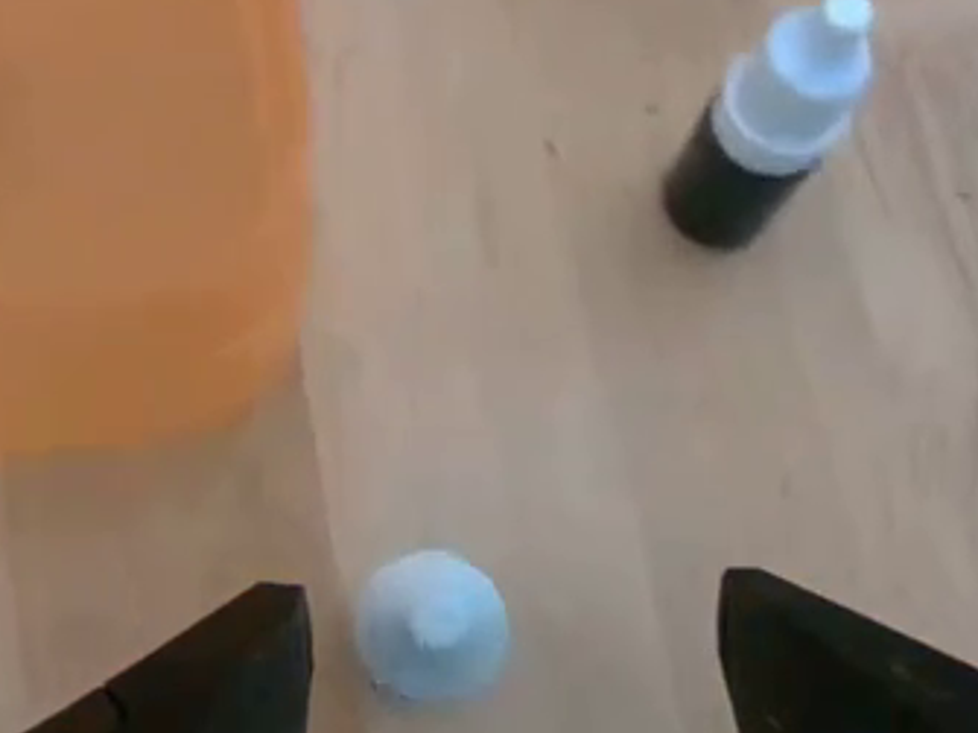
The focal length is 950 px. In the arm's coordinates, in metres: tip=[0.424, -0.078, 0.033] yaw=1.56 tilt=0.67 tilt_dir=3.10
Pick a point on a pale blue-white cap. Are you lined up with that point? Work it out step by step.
Pale blue-white cap: at (430, 629)
Where the gripper would land, going straight down: (498, 631)
Gap right in the image ~ -0.010 m
Gap up in the image ~ -0.001 m
Image right, in the arm's axes = (cos(yaw), sin(yaw)) = (cos(1.56), sin(1.56)) = (0.011, 1.000)
Image up, in the arm's axes = (-sin(yaw), cos(yaw)) = (-1.000, 0.011)
Move = gap right * image right + gap up * image up = -0.010 * (0.011, 1.000) + (-0.001) * (-1.000, 0.011) = (0.001, -0.010) m
Goal = tip + move = (0.424, -0.078) + (0.001, -0.010) = (0.425, -0.088) m
Length of the move = sqrt(0.001**2 + (-0.010)**2) = 0.010 m
Lined up (within 0.02 m)? 0.010 < 0.02, so yes
